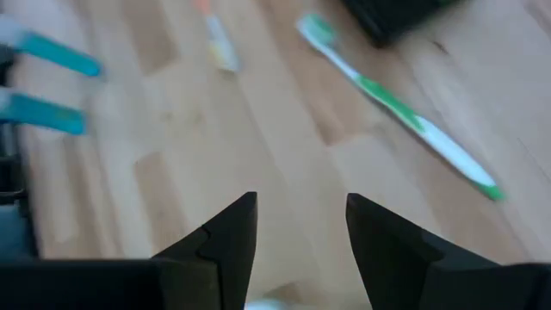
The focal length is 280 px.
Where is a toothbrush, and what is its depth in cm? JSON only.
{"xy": [316, 30], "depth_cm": 21.4}
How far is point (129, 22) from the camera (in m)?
0.303
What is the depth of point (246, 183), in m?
0.231
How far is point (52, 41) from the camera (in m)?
0.268
